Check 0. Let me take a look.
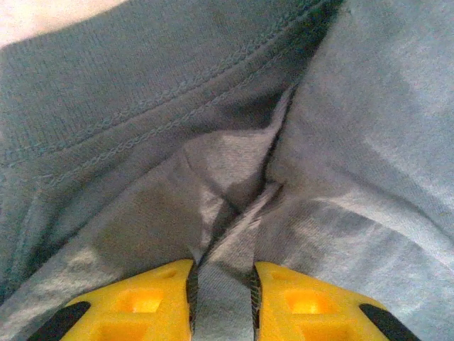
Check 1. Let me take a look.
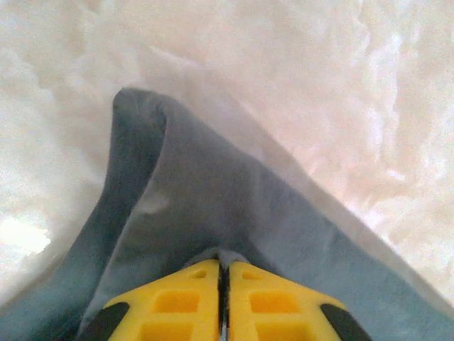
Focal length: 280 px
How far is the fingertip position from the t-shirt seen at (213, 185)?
36mm
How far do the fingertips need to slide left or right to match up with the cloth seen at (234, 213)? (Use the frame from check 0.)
3mm right
